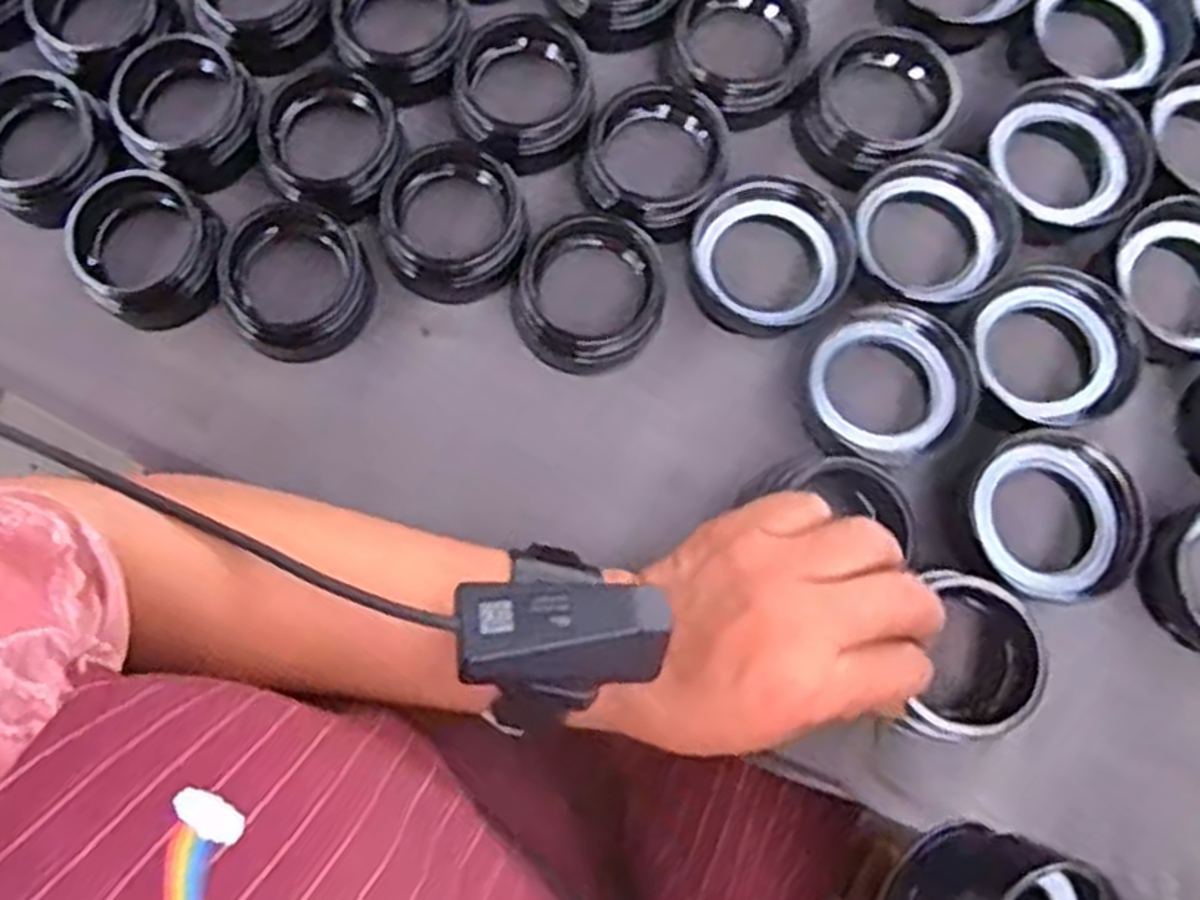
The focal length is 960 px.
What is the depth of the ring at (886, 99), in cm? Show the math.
Opposite edges: (795, 145), (950, 57)
Physical size ≈ 8.1 cm
Size in the image = √((950 − 795)² + (145 − 57)²) = 178 px
Depth = focal length × physical size / size in the image = 960 × 8.1 / 178 = 43.7 cm
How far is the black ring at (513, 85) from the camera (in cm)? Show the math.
Opposite edges: (522, 13), (522, 174)
Physical size ≈ 7.4 cm
Size in the image = 174 − 13 = 161 px
Depth = focal length × physical size / size in the image = 960 × 7.4 / 161 = 44.1 cm
